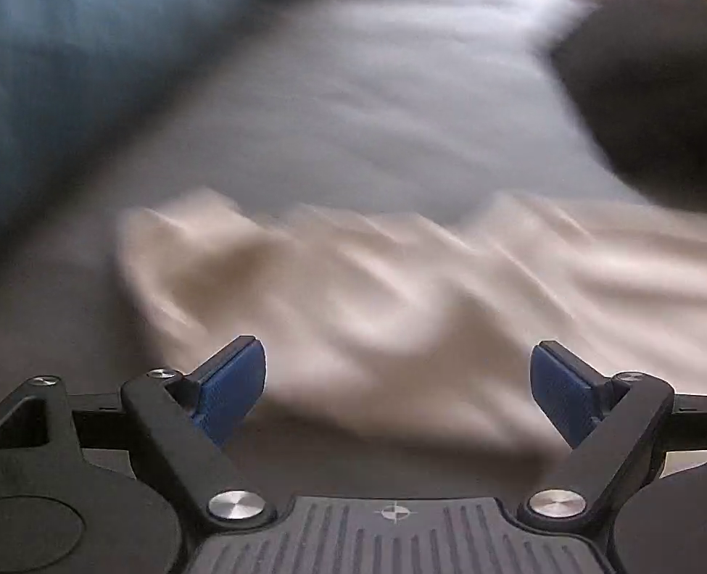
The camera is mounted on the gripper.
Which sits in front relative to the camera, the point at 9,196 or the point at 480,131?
The point at 9,196.

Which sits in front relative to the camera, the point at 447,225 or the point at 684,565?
The point at 684,565.

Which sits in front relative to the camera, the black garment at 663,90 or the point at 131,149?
The black garment at 663,90.

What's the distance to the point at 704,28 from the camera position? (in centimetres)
Around 39.5 centimetres.

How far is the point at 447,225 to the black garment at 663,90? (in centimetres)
Around 23.1 centimetres.

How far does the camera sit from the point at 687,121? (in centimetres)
Around 36.5 centimetres.

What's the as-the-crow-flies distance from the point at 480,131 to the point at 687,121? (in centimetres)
Around 19.0 centimetres.

